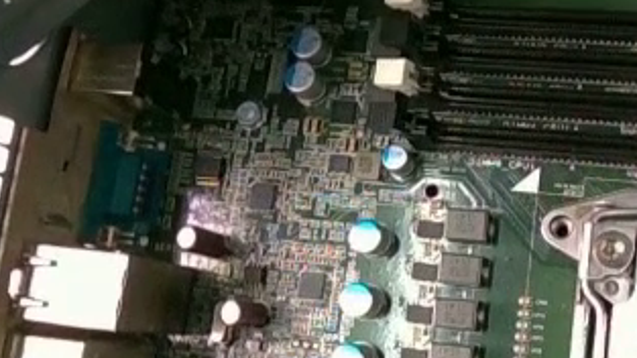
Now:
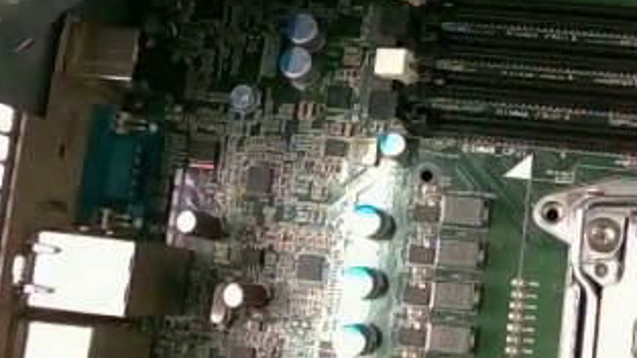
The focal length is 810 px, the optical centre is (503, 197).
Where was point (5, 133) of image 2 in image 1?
[4, 145]
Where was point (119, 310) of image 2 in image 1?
[110, 324]
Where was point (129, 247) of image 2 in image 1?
[122, 260]
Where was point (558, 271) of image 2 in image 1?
[567, 289]
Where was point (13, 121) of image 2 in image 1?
[13, 133]
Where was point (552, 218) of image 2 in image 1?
[561, 233]
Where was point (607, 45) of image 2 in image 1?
[618, 53]
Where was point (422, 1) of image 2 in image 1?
[424, 10]
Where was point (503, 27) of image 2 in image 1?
[511, 38]
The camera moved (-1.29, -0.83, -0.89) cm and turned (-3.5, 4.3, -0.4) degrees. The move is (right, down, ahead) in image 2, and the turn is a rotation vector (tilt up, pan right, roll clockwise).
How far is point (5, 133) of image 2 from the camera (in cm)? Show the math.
Same point in image 1: (4, 145)
Lens distortion: too large to triangulate
Depth: about 17.0 cm
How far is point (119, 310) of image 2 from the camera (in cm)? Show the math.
Same point in image 1: (110, 324)
Lens distortion: small
Corrected for the turn = (110, 324) rotated by (3.5, -4.3, 0.4) degrees = (35, 275)
Shift in x = 35 - 119 = -84 px
Pixels from centre = 35 - 503 = -468 px
Depth = (focal length * move right - pixels from centre * move ahead) / shift = (810 * (-1.29) - (-468) * (-0.89)) / (-84) = (-1044.9 - 416.52) / (-84) = -1461.42 / (-84) = 17.4 cm
